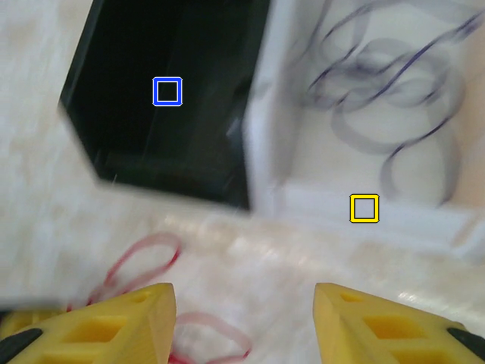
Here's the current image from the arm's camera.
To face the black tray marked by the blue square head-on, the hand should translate 6.4 cm left and 3.5 cm up.
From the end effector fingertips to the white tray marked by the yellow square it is 8.6 cm.
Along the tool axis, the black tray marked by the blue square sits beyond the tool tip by 19.2 cm.
